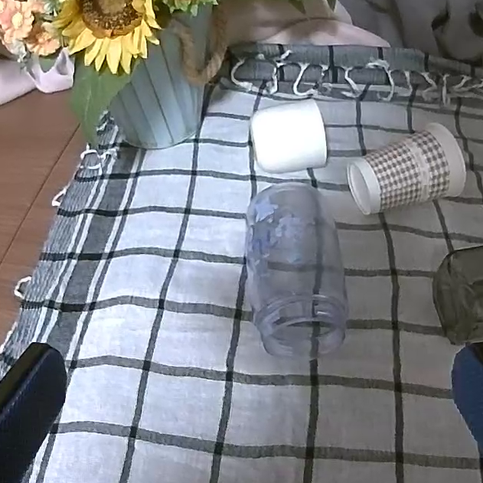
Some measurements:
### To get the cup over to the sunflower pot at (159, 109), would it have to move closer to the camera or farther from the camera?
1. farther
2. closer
1

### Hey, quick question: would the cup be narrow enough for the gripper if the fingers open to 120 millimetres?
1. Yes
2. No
1

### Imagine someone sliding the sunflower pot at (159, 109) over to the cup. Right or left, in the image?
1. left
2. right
2

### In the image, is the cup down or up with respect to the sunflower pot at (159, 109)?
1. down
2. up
1

